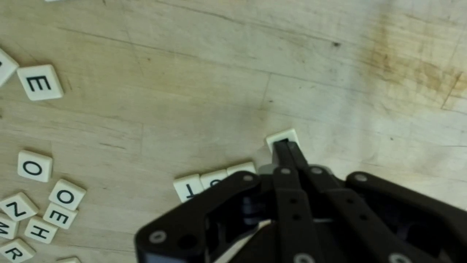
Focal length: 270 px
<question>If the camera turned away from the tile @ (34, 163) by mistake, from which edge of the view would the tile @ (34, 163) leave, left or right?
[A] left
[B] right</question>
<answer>[A]</answer>
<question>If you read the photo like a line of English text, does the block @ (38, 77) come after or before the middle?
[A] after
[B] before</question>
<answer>[B]</answer>
